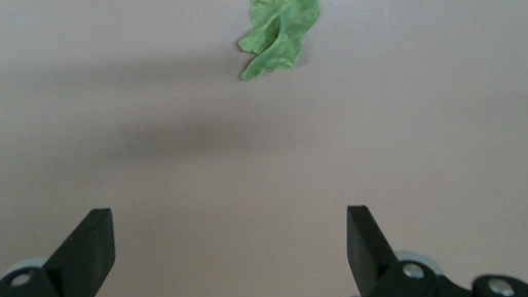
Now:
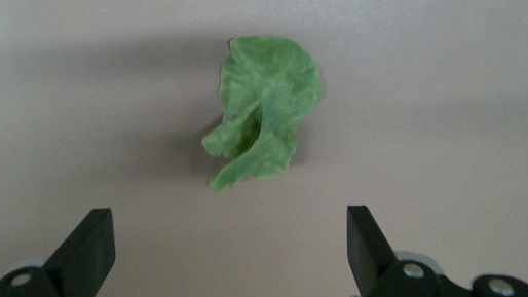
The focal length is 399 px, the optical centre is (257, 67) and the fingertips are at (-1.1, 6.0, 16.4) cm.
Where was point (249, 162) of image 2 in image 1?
[269, 56]
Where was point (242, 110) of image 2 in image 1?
[267, 19]
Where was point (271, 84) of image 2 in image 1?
[287, 2]
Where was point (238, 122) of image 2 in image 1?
[264, 27]
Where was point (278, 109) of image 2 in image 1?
[290, 20]
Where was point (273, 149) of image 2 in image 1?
[286, 47]
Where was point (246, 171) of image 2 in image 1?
[267, 63]
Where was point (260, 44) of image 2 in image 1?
out of view
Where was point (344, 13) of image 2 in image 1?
out of view
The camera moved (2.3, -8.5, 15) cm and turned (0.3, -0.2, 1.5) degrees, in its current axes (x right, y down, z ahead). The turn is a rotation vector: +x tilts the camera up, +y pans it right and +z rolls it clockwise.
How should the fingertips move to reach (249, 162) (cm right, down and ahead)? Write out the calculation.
Same point in image 1: (269, 56)
Lens distortion: small
Without the rotation = (269, 56) rotated by (-0.3, 0.2, -1.5) degrees = (270, 58)
Disparity in y = 58 - 162 = -104 px
Pixels from centre = 58 - 67 = -9 px
Depth = (focal length * move down - pixels from centre * move ahead) / disparity = (399 * (-8.5) - (-9) * 15) / (-104) = (-3391.5 - (-135)) / (-104) = -3256.5 / (-104) = 31.3 cm
Right of the camera = (x - centre x) * depth / focal length = (249 - 257) * 31.3 / 399 = -0.6 cm
Down from the camera = (y - centre y) * depth / focal length = (162 - 67) * 31.3 / 399 = 7.5 cm
Offset = (right, down, depth) - fingertips = (-0.6, 7.5, 31.3) - (-1.1, 6.0, 16.4) = (0.5, 1.5, 14.9) cm
Would the fingertips close on that exact spot? no
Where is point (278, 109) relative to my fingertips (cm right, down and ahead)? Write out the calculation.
Same point in image 1: (290, 20)
Lens distortion: small
Without the rotation = (290, 20) rotated by (-0.3, 0.2, -1.5) degrees = (290, 21)
Disparity in y = 21 - 109 = -88 px
Pixels from centre = 21 - 67 = -46 px
Depth = (focal length * move down - pixels from centre * move ahead) / disparity = (399 * (-8.5) - (-46) * 15) / (-88) = (-3391.5 - (-690)) / (-88) = -2701.5 / (-88) = 30.7 cm
Right of the camera = (x - centre x) * depth / focal length = (278 - 257) * 30.7 / 399 = 1.6 cm
Down from the camera = (y - centre y) * depth / focal length = (109 - 67) * 30.7 / 399 = 3.2 cm
Offset = (right, down, depth) - fingertips = (1.6, 3.2, 30.7) - (-1.1, 6.0, 16.4) = (2.7, -2.8, 14.3) cm
Would the fingertips close on that exact spot? no
